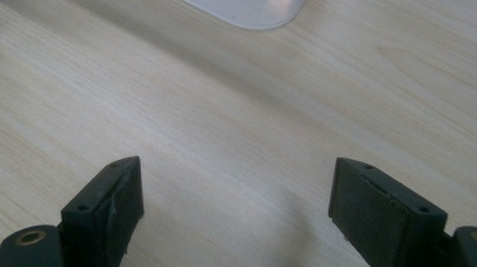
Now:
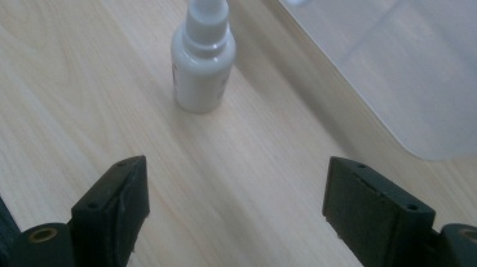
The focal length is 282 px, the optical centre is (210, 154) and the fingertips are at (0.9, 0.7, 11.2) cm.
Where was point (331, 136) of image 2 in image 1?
[158, 46]
